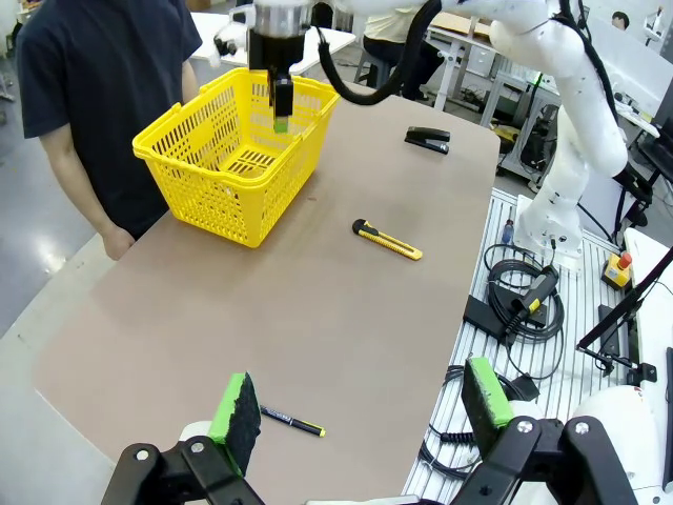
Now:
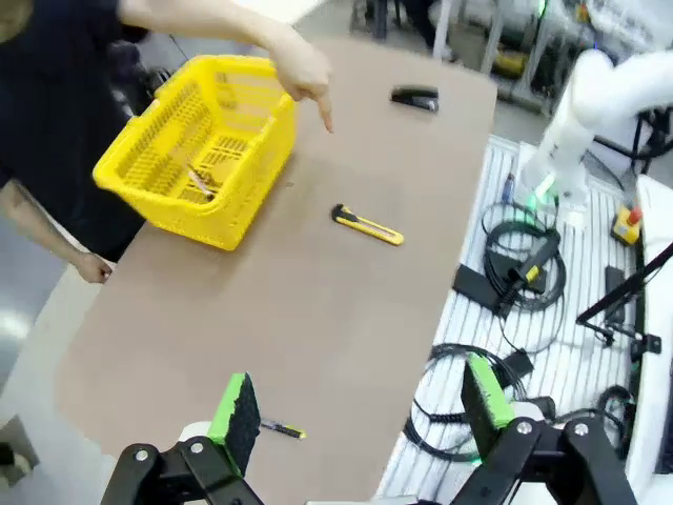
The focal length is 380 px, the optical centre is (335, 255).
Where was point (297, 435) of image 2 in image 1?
[317, 431]
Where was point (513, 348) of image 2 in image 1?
[519, 372]
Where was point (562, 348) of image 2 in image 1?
[563, 377]
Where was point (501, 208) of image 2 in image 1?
[501, 250]
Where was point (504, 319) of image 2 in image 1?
[509, 347]
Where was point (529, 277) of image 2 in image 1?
[531, 308]
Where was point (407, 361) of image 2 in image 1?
[428, 365]
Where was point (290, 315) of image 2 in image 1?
[311, 313]
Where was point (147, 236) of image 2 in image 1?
[169, 225]
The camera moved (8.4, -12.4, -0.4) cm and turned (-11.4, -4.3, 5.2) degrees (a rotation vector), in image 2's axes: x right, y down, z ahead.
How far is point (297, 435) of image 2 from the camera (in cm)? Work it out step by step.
In image 1: (317, 431)
Lens distortion: too large to triangulate
Depth by eye ≈ 52.1 cm
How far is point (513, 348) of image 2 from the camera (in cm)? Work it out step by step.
In image 1: (519, 372)
Lens distortion: too large to triangulate
Depth by eye ≈ 72.2 cm
